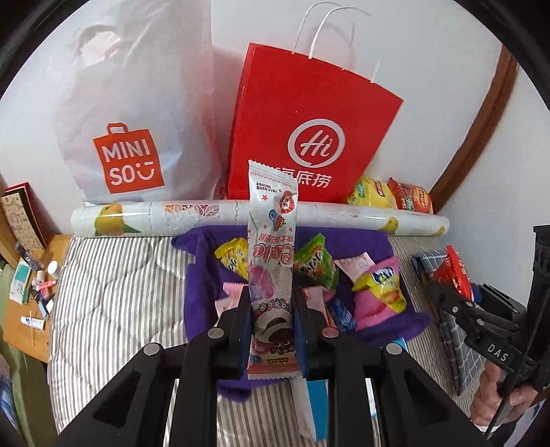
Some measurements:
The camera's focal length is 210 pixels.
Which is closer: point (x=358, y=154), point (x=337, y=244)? point (x=358, y=154)
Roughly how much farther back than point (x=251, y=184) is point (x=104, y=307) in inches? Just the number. 4.2
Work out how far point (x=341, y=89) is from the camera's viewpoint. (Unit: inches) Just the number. 8.1
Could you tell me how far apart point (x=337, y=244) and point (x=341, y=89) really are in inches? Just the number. 9.9
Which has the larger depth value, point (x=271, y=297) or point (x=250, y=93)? point (x=250, y=93)
